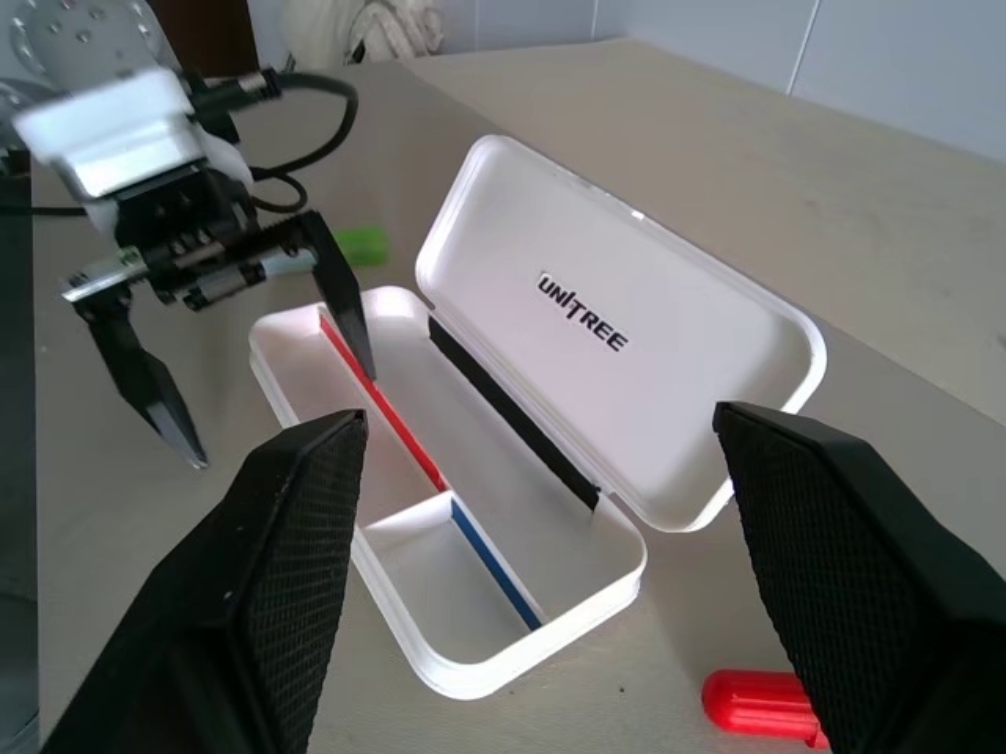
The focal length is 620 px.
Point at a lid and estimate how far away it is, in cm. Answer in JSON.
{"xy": [609, 325], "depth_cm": 24.8}
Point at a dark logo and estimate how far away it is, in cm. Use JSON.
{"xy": [577, 313], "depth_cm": 26.0}
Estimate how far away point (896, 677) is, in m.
0.061
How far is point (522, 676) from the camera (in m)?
0.214
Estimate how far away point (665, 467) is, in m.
0.224
